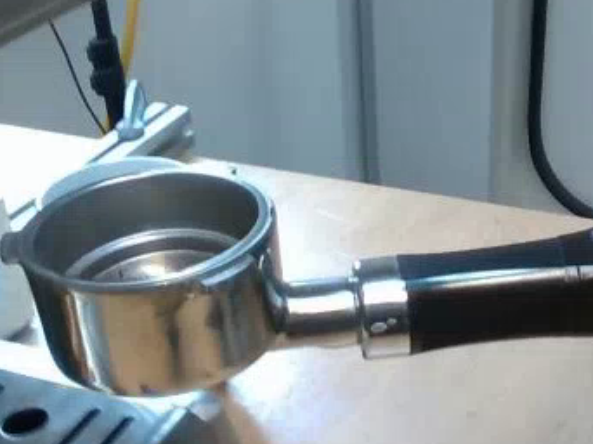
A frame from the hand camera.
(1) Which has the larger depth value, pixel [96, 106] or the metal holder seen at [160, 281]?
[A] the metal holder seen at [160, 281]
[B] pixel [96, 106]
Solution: [B] pixel [96, 106]
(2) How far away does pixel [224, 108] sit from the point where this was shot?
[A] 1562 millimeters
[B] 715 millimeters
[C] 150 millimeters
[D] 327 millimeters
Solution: [A] 1562 millimeters
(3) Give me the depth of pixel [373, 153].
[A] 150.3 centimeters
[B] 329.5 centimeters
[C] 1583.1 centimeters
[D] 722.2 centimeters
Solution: [A] 150.3 centimeters
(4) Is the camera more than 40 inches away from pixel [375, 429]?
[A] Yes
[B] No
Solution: [B] No
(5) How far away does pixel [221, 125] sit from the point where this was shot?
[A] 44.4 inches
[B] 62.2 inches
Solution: [B] 62.2 inches
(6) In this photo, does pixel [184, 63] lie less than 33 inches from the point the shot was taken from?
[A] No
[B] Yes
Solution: [A] No
